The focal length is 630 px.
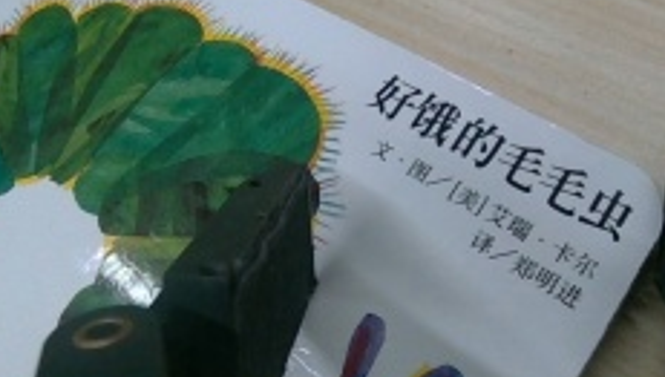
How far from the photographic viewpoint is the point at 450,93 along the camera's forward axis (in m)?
0.112

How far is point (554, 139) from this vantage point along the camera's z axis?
0.104 meters

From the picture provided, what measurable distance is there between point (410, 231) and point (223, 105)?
0.151 feet

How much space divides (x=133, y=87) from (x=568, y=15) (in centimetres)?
9.2

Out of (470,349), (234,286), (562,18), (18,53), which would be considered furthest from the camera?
(18,53)

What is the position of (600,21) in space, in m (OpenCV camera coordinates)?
(0.055, -0.035, 0.122)

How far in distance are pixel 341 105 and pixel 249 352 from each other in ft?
0.194

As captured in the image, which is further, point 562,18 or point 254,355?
point 562,18

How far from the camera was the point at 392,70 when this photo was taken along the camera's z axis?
4.60 inches

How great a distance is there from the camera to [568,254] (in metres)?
0.097

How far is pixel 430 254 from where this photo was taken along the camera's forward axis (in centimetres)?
10.4

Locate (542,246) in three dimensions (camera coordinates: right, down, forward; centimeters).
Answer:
(3.4, 0.9, 9.9)

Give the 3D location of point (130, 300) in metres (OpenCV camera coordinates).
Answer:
(-0.035, 0.020, 0.120)

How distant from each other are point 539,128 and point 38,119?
0.341 ft

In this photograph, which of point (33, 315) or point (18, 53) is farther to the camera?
point (18, 53)

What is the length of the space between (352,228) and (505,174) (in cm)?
2.8

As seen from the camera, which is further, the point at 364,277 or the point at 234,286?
the point at 364,277

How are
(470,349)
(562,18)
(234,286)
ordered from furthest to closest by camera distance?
1. (562,18)
2. (470,349)
3. (234,286)

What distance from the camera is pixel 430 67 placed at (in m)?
0.115

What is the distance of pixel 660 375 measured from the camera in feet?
0.318

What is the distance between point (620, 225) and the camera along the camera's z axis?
0.086m

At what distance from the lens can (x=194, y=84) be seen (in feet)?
0.429
